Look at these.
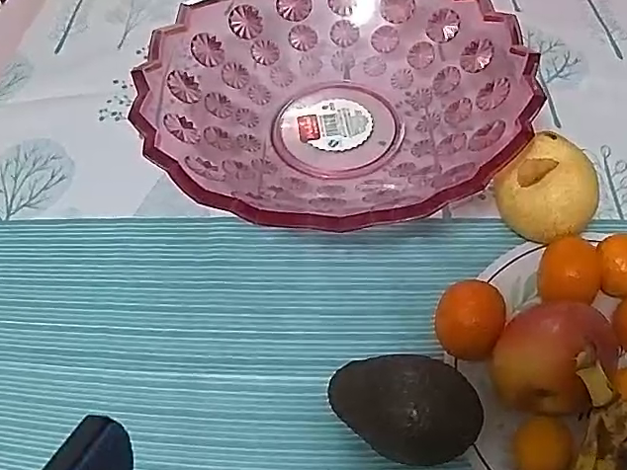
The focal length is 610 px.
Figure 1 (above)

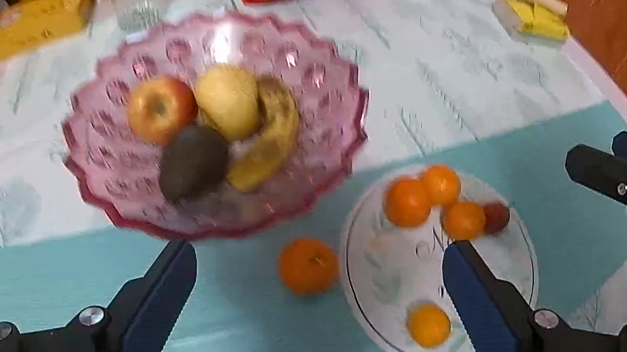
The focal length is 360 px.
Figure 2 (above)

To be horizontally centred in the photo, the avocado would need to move right.
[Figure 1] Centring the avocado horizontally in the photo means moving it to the left.
